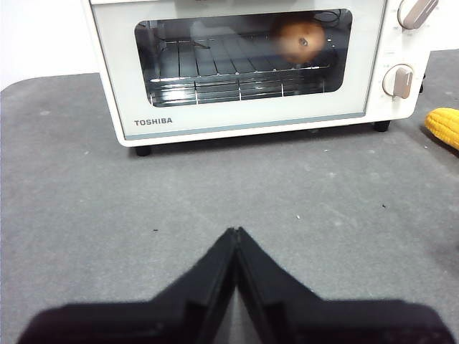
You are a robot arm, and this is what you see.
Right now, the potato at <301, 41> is 0.288 m from the gripper tips.
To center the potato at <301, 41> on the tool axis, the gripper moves 0.069 m to the right and 0.080 m up.
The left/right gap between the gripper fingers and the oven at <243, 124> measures 0.009 m to the right.
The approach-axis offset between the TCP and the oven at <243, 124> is 0.278 m.
